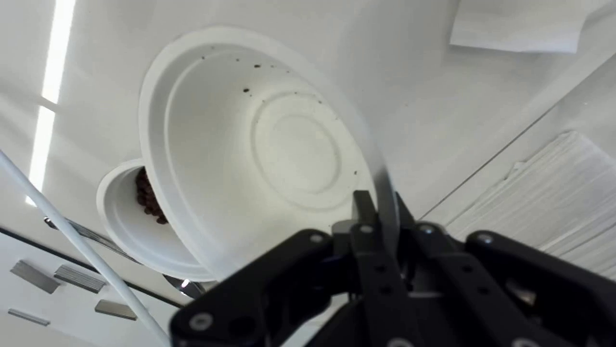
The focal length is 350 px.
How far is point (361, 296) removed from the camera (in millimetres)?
88

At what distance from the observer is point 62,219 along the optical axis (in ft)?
1.07

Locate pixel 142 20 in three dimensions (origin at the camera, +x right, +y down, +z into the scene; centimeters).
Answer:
(-13.4, -12.4, 28.3)

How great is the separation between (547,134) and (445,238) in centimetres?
24.1

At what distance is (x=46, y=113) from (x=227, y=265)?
26.6 cm

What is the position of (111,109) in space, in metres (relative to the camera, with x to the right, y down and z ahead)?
(-0.187, -0.062, 0.332)

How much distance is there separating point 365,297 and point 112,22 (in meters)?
0.31

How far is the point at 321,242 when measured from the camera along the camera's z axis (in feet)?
0.38

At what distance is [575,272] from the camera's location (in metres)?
0.10

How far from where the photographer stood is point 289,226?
0.768 feet

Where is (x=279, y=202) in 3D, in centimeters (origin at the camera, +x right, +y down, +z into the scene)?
(-2.0, 1.8, 23.5)

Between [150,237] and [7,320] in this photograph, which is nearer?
[150,237]

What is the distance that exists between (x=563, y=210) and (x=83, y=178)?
18.82 inches

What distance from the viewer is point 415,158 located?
32.7cm

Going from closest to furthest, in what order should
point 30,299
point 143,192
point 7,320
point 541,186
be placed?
point 541,186, point 143,192, point 30,299, point 7,320

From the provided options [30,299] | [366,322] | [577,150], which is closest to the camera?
[366,322]

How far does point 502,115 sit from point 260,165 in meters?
0.21

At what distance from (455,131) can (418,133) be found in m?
0.03

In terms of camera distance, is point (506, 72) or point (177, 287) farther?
point (177, 287)

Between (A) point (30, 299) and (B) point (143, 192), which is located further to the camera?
(A) point (30, 299)

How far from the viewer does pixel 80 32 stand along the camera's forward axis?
0.965 ft

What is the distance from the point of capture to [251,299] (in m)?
0.09

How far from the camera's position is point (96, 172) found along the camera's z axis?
37.7 cm
